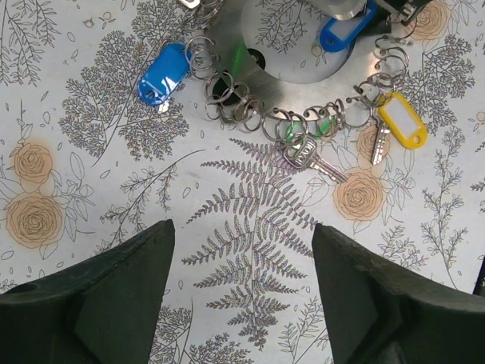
Prompt: How far do the fingertips need to slide left or right to match up with the blue tag seen at [165, 74]? Roughly is fine. Tell me briefly.
Response: Probably 54 millimeters left.

Prompt: Give the distance from the end effector fingertips to the yellow tag seen at [398, 114]. Roughly is fine. Answer in a sentence.
Response: The yellow tag seen at [398, 114] is 177 millimeters away.

Prompt: Ignoring left-right and up-down, how far ahead of the fingers along the gripper's axis is the blue tag seen at [165, 74]? Roughly is fine. Tell me briefly.
Response: About 134 millimeters along the axis.

